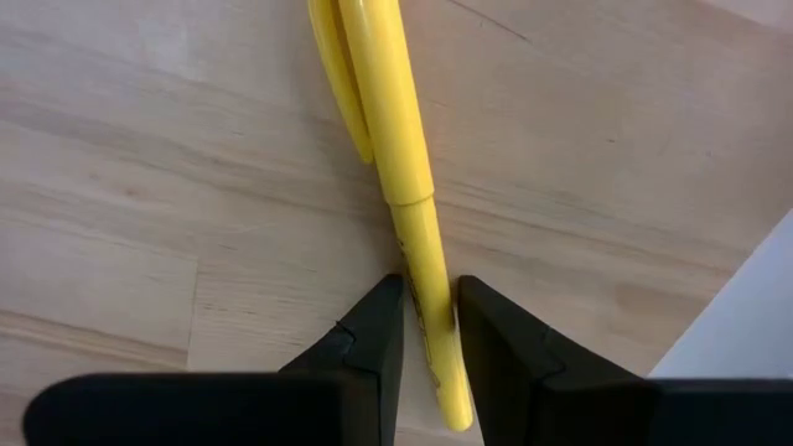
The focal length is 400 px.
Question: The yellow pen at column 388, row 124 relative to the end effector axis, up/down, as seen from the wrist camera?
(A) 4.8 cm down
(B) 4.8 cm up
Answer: B

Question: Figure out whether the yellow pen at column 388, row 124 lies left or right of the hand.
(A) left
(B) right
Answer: A

